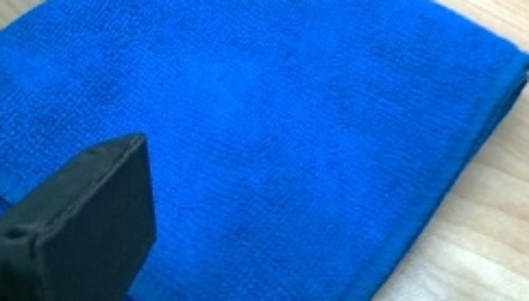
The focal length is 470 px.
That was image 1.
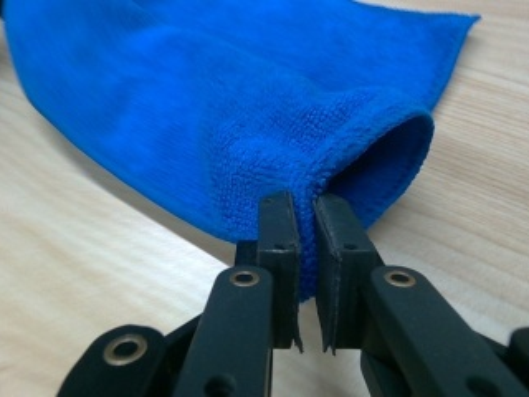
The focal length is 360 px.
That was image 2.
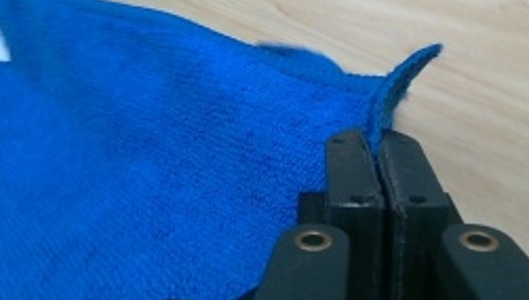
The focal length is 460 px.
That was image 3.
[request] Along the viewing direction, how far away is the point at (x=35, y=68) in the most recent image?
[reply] 10.6 inches
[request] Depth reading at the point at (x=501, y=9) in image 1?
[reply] 7.1 inches
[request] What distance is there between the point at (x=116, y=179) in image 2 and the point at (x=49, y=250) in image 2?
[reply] 1.6 inches
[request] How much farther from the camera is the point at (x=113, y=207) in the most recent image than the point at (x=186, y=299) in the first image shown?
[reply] 3.4 inches
